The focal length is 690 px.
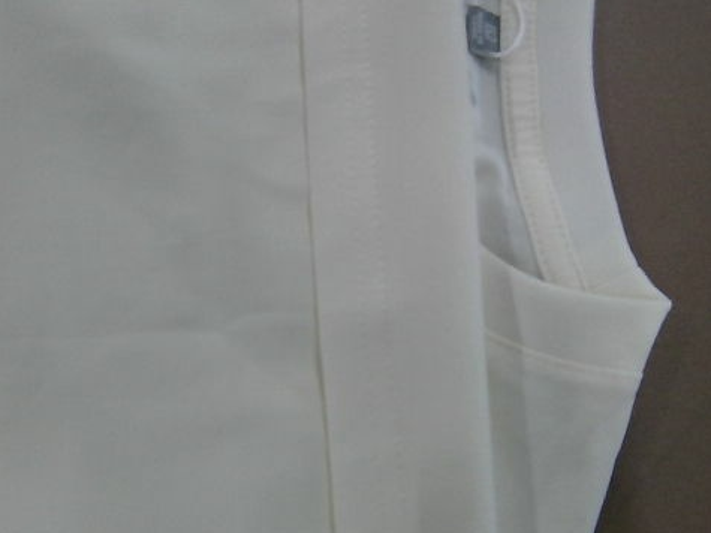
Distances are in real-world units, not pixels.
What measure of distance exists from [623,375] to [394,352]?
66 mm

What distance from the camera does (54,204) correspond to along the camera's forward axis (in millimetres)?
206

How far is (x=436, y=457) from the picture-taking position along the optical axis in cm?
19.0

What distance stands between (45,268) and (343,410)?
0.310 ft

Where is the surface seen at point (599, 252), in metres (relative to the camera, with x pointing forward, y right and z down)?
(0.199, 0.071, -0.004)

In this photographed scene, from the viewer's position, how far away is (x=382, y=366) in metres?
0.196

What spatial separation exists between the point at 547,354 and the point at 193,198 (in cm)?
11.1

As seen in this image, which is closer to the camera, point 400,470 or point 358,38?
point 400,470

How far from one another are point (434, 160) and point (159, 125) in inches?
3.20

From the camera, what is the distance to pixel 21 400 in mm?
197

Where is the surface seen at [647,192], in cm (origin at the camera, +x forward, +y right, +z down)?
(20.3, 8.7, -2.2)

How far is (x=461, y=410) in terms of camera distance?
192 mm

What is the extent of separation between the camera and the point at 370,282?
0.658 ft

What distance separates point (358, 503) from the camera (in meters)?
0.189

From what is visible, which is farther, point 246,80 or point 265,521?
point 246,80

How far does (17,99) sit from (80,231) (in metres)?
0.044

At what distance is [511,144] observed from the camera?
0.207 metres

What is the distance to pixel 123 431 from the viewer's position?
0.195 m

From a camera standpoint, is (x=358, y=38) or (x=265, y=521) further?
(x=358, y=38)

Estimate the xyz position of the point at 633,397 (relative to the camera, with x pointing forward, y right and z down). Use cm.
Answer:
(19.1, 7.9, 3.7)

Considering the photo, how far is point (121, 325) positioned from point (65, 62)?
8.1 cm
